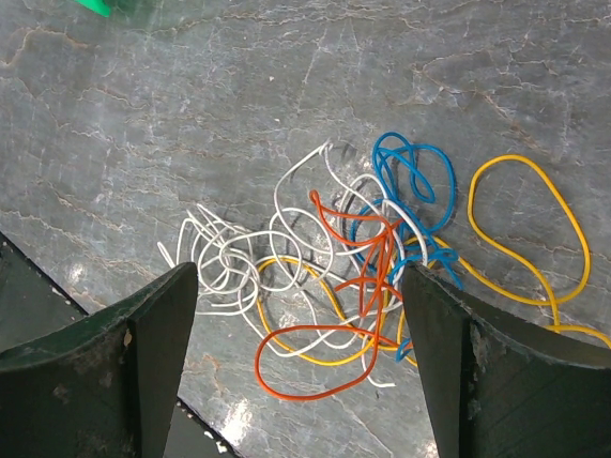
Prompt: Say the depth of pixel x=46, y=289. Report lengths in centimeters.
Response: Looks like 34 cm.

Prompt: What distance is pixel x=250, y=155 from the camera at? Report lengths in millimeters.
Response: The camera is 259 mm from pixel x=250, y=155.

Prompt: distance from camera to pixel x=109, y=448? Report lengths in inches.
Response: I'd say 3 in.

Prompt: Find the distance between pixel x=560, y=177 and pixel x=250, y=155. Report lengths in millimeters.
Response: Approximately 167 mm.

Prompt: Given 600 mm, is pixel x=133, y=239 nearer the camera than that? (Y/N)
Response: Y

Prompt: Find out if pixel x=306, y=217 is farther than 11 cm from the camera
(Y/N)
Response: Y

